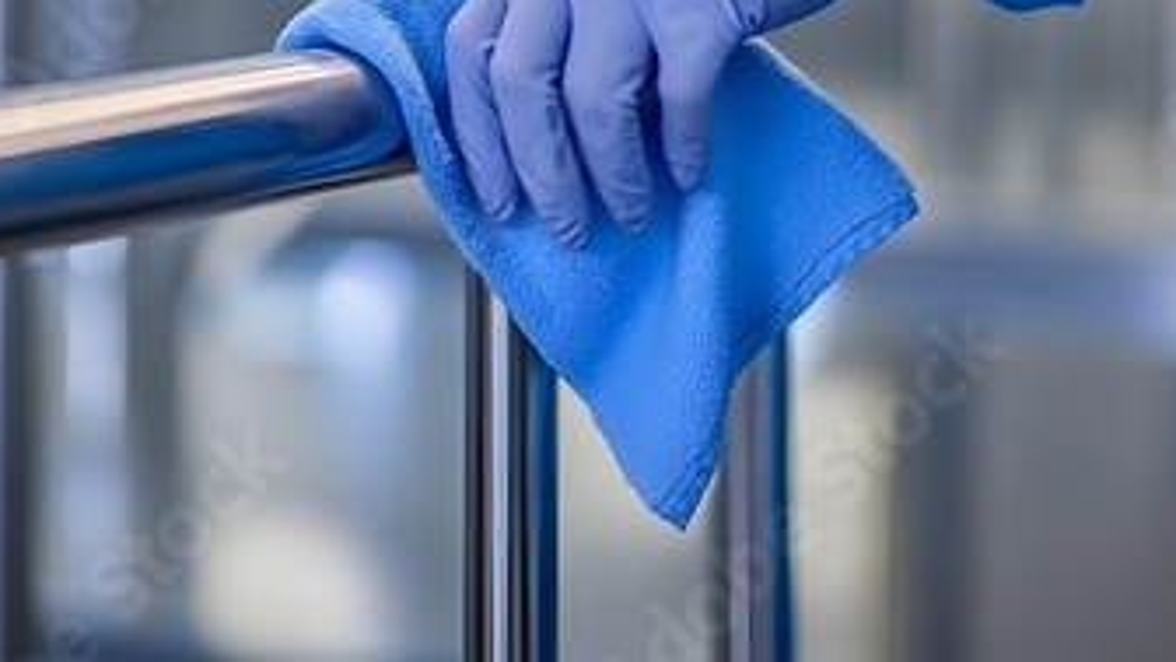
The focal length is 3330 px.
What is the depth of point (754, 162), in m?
1.131
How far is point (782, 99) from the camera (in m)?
1.137
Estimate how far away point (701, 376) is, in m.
1.075
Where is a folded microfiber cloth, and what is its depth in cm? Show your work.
Location: (659, 274)
Endpoints: (295, 22), (785, 323)
Span in pixels = sqrt((785 - 295)^2 + (323 - 22)^2) = 575 px
Physical span: about 19.2 cm
Distance = focal length * physical span / span in pixels = 3330 * 19.2 / 575 = 111.2 cm
